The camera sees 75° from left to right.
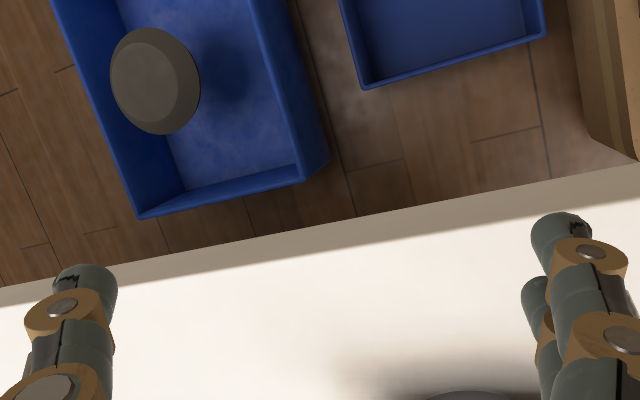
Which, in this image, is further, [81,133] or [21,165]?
[21,165]

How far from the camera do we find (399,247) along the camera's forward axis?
0.201 metres

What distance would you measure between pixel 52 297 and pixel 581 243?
123 millimetres

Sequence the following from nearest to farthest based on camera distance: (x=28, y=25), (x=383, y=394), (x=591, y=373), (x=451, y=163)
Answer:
(x=591, y=373)
(x=383, y=394)
(x=451, y=163)
(x=28, y=25)

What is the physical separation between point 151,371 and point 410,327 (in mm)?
173

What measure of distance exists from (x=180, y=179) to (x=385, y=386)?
96.5 cm

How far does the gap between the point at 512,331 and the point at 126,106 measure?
31.75 inches

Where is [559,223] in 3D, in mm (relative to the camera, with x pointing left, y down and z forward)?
(-59, 6, 103)

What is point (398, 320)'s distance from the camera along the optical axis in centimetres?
21.3

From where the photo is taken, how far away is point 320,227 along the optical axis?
257 mm

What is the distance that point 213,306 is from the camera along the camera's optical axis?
0.243 m

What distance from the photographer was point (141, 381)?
10.96 inches

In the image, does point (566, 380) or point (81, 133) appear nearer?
point (566, 380)

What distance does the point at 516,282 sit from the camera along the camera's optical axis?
0.191 metres

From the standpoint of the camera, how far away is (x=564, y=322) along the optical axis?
0.076 m

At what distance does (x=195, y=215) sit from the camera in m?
1.136

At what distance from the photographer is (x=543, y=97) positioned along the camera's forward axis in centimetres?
82.9

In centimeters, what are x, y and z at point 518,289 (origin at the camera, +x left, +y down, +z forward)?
(-9.0, 4.1, 19.2)

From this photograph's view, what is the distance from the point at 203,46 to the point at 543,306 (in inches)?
39.51

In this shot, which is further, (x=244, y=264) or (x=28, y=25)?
(x=28, y=25)

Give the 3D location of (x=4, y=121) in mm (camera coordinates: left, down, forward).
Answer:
(916, -228, 1222)

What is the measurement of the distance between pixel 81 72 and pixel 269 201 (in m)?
0.492

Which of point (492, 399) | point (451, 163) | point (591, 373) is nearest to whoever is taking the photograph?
point (591, 373)
